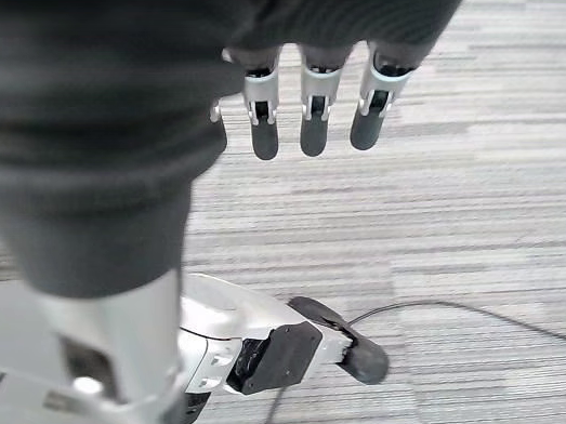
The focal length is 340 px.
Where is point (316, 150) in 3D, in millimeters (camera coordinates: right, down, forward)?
(19, -36, 212)

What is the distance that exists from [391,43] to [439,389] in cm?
53.2

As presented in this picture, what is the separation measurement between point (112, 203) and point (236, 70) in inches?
1.44

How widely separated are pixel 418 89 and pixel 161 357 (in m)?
0.71

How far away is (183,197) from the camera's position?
0.07 metres

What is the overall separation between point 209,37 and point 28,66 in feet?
0.09

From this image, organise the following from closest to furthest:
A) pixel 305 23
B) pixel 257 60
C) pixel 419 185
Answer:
1. pixel 305 23
2. pixel 257 60
3. pixel 419 185

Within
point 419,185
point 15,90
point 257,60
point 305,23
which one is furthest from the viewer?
point 419,185

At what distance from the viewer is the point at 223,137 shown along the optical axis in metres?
0.08

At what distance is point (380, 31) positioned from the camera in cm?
9.1

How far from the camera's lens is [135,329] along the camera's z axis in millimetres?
82

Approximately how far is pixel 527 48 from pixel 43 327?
915 mm

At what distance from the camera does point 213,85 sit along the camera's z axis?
0.221 ft

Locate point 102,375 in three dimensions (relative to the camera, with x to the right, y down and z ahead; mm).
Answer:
(-51, 47, 89)

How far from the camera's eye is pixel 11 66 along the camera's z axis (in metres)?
0.05

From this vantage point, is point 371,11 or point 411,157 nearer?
point 371,11

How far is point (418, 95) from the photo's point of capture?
0.68 metres

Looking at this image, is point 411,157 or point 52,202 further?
point 411,157

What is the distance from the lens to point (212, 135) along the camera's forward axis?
0.07 meters

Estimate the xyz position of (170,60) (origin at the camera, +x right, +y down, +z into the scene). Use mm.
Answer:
(-19, -25, 58)

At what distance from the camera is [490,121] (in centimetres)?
66.9

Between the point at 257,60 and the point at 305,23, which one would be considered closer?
the point at 305,23
